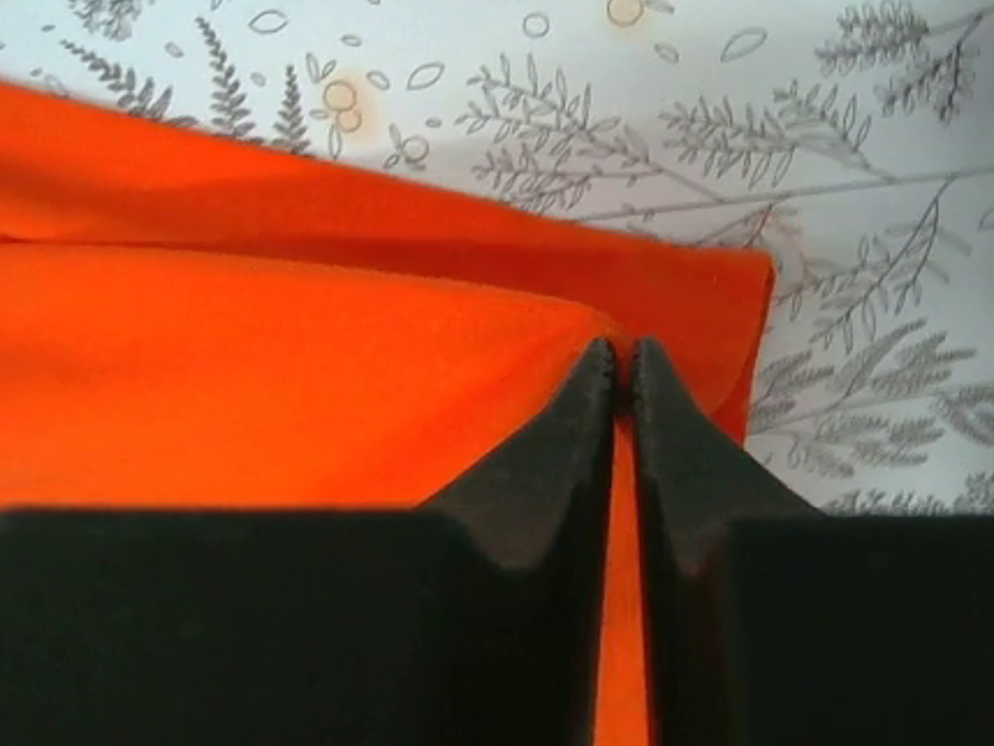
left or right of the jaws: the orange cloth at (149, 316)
Left, no doubt.
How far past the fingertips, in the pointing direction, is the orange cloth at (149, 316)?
I'd say 6.3 cm.
